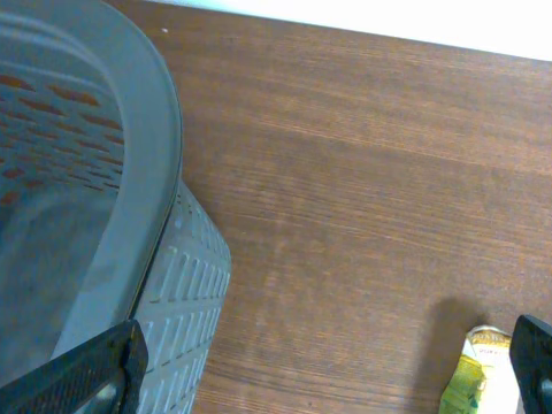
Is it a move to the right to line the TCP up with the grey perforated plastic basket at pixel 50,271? no
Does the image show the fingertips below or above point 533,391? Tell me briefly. In the image, the fingertips are above point 533,391.
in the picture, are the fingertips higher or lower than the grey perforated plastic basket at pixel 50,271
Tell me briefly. In the picture, the fingertips appear lower than the grey perforated plastic basket at pixel 50,271.
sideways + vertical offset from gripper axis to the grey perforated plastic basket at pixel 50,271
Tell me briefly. Go 28.1 centimetres to the left and 14.7 centimetres down.
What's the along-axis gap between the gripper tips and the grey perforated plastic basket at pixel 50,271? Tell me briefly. 23.1 centimetres in the pointing direction.
